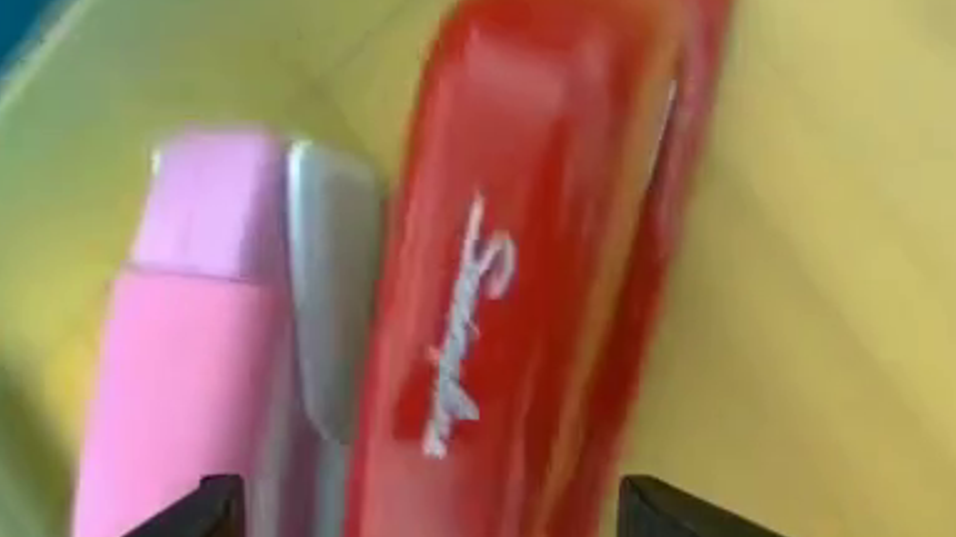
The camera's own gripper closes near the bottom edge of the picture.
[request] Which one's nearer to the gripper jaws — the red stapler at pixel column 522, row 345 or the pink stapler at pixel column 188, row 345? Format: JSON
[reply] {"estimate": "red stapler"}
